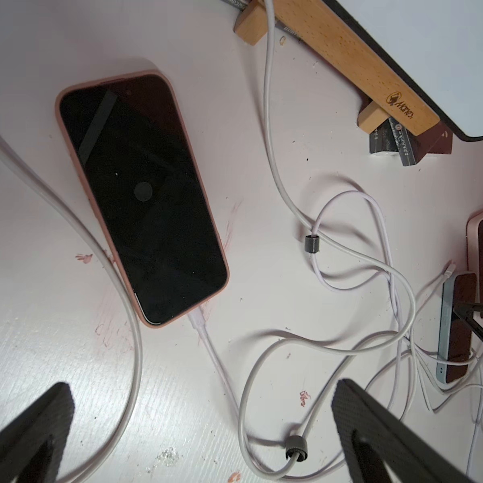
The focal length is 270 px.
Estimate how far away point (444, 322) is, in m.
0.383
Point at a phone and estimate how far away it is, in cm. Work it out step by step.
Position in the image: (118, 118)
Opposite edges: (95, 214), (199, 176)
Apparent size = sqrt((199 - 95)^2 + (214 - 176)^2) = 111 px
Real size ≈ 7.4 cm
Depth = focal length * real size / apparent size = 270 * 7.4 / 111 = 18.0 cm
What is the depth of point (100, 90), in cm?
16.3
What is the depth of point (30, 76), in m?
0.154
